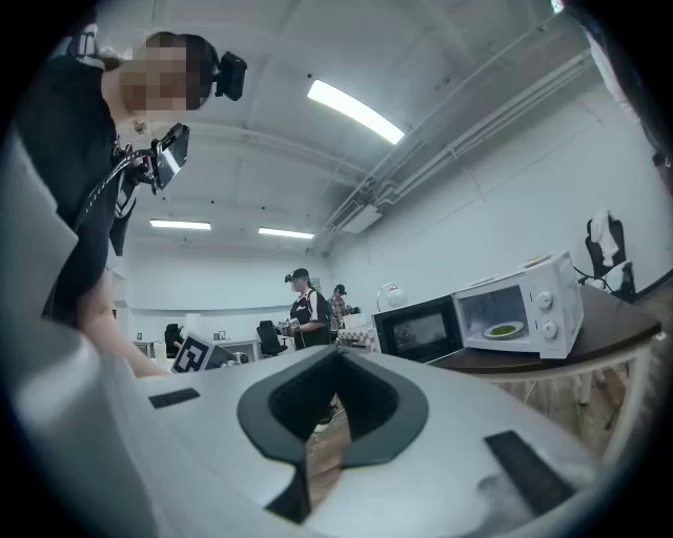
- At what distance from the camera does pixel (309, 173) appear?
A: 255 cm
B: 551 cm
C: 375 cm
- A
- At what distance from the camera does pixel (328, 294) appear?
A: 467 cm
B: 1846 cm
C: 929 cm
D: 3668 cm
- A
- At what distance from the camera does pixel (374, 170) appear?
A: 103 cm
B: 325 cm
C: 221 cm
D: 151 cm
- C
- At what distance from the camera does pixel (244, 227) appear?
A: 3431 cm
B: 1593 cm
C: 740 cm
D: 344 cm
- D
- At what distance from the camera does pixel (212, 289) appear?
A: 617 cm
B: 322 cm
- B
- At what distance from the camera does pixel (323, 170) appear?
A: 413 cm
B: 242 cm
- B
